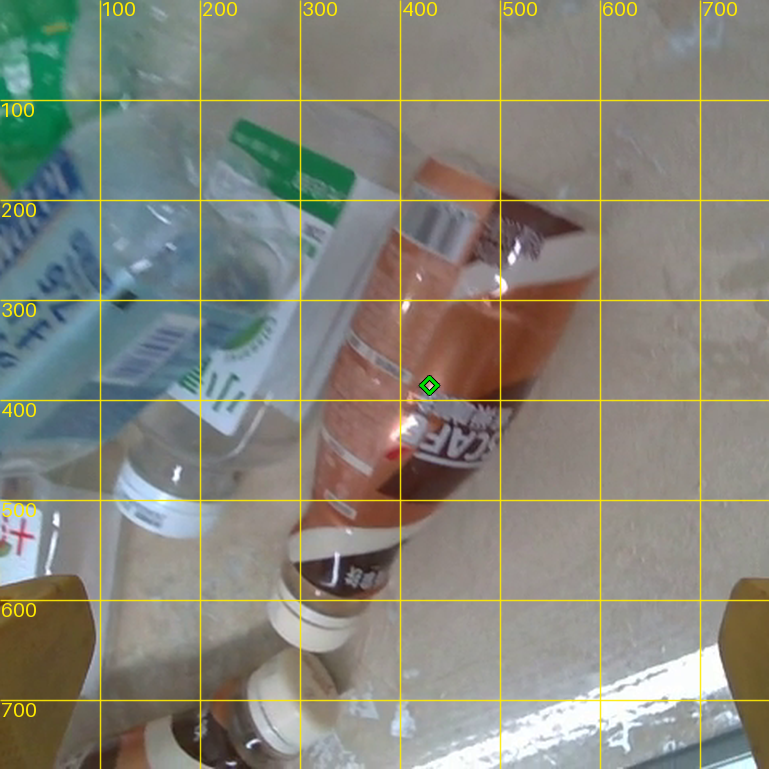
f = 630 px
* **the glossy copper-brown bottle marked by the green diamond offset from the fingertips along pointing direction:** 8 centimeters
